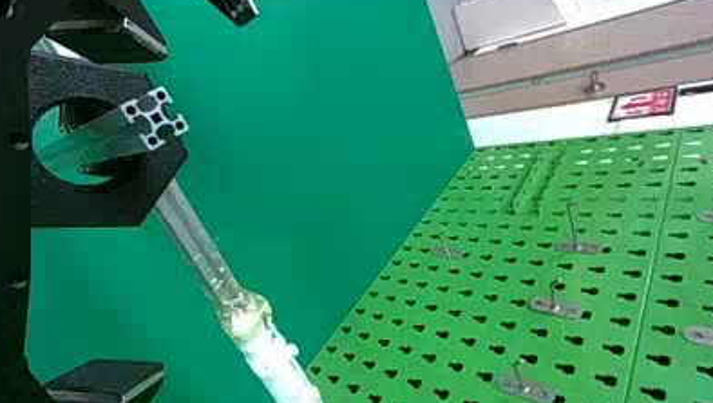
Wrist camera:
[request] Need to know the nearer one: pixel [607, 374] or pixel [608, 69].
[reply] pixel [607, 374]
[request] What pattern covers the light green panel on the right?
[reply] It has rows of small keyhole-shaped holes.
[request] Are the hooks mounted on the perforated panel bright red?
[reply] No, they are silvery grey.
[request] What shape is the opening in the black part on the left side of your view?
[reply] The opening is round.
[request] Calculate the distance from pixel [617, 264] to the spot at pixel [194, 243]. In meters, please.
[reply] 0.66 metres
[request] depth of the spot at pixel [194, 243]
In meters, please.
[reply] 0.29 metres
